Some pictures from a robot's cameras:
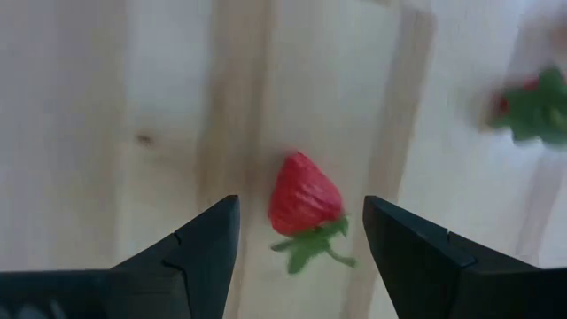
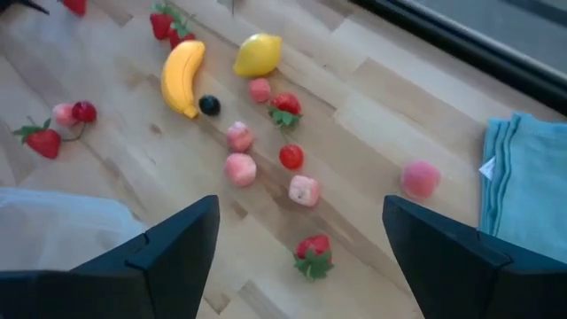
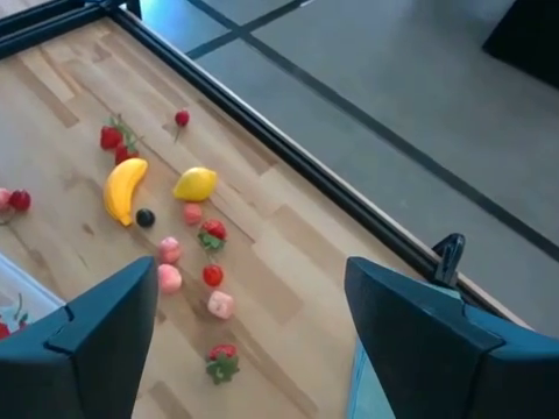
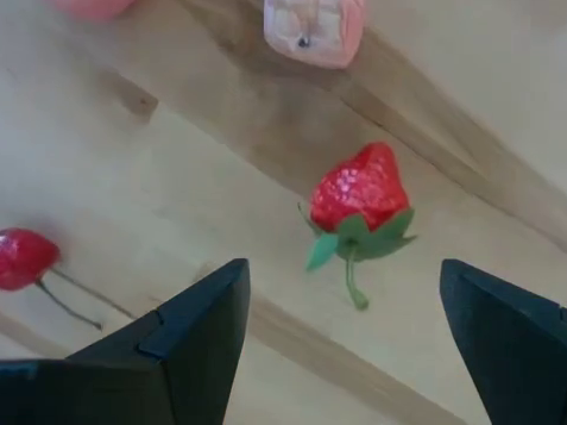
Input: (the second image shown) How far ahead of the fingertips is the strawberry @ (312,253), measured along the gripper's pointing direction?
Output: 10.4 cm more.
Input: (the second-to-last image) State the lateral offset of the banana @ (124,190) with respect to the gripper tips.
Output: Probably 14.1 cm left.
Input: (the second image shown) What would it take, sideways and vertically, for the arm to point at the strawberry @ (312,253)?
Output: Adjust 1.5 cm right and 10.6 cm down.
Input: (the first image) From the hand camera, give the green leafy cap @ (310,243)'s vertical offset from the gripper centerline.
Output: You need 2.5 cm down.
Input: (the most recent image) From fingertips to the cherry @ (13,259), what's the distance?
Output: Roughly 12.2 cm.
